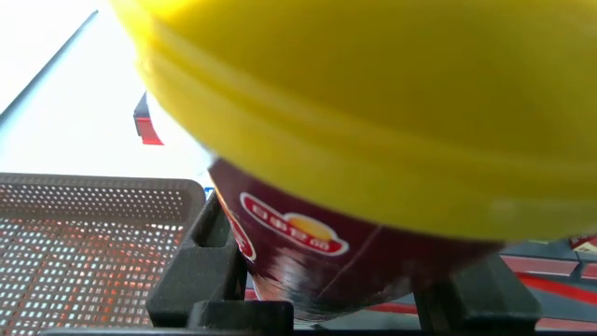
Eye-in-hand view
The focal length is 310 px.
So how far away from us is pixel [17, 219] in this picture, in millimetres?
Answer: 464 mm.
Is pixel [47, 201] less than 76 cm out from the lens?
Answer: Yep.
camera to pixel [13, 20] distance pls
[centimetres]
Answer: 155.4 cm.
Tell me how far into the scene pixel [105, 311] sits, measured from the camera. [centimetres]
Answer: 40.1 cm.
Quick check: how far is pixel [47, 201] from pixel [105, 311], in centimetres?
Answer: 18.1 cm.
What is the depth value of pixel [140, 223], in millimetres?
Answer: 452 mm.
